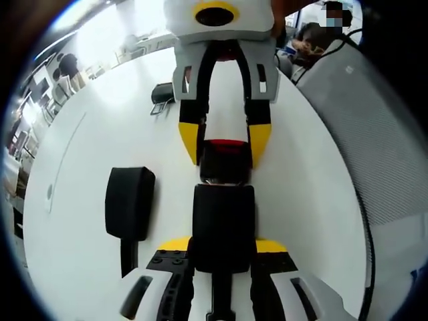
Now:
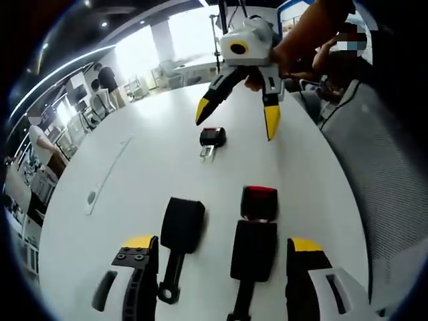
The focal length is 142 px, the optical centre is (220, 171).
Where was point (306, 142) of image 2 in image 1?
[280, 94]
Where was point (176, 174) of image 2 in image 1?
[124, 140]
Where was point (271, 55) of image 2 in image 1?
moved
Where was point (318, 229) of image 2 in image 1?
[308, 193]
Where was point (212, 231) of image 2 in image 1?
[167, 205]
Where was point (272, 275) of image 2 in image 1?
hidden
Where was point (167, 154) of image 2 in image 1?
[116, 121]
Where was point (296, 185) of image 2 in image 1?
[273, 138]
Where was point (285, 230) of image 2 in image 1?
[265, 195]
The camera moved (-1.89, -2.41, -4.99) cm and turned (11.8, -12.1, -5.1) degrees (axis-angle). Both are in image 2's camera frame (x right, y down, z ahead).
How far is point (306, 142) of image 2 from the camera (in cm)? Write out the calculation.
Match in image 1: (280, 94)
Lens distortion: too large to triangulate
Depth by eye ≈ 27.1 cm
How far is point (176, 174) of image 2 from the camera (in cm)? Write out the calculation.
Match in image 1: (124, 140)
Lens distortion: too large to triangulate
Depth by eye ≈ 25.9 cm
